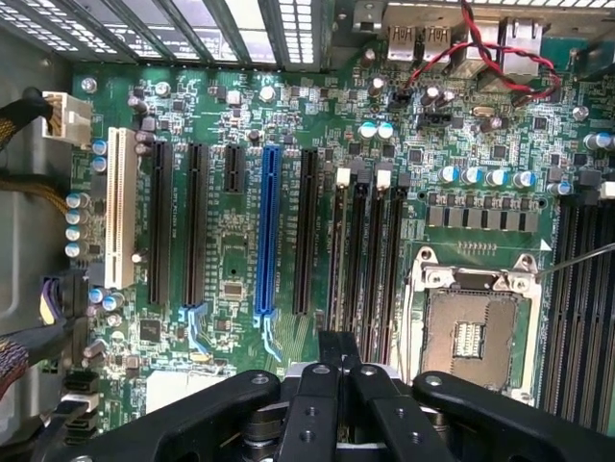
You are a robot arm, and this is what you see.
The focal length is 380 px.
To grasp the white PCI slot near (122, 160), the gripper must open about 1.5 centimeters.
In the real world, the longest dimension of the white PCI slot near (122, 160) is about 8.5 centimeters.
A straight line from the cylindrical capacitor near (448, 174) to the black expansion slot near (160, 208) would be 15.7 centimeters long.
